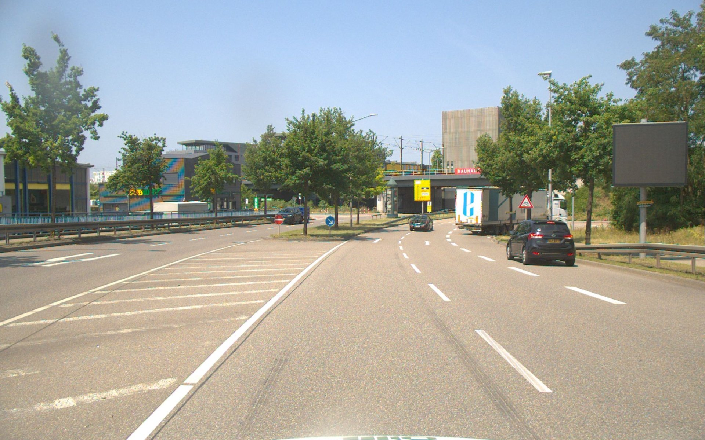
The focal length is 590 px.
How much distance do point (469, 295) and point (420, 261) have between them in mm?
9059

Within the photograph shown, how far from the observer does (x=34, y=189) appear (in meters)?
49.2

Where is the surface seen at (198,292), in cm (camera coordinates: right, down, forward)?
(-318, 143, 1175)

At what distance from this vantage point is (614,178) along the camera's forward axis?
21.2m

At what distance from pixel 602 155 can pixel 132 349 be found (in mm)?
20994

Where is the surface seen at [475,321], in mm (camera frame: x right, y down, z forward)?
(1772, 1519, 8980)

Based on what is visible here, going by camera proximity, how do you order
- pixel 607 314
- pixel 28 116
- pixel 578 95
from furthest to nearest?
1. pixel 28 116
2. pixel 578 95
3. pixel 607 314

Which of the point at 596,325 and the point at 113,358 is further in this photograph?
the point at 596,325

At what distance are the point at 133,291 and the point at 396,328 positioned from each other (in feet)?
19.4

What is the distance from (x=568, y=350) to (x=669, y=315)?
3.86 m

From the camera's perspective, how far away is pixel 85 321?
842 centimetres

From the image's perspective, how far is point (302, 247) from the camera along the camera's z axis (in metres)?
28.4

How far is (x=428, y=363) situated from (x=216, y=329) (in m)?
3.20

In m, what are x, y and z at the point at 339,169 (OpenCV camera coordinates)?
(-1.12, -2.66, 35.32)

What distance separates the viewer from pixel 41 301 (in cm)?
1024

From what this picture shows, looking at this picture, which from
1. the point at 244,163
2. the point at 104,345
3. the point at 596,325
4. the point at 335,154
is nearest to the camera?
the point at 104,345

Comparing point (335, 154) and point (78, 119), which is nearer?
point (78, 119)

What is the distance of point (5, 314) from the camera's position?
8937mm

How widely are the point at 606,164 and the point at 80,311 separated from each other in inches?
811

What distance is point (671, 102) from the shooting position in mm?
38008

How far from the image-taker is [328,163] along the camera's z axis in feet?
117

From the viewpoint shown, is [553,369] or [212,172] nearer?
[553,369]

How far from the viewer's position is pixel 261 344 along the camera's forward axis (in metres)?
7.08
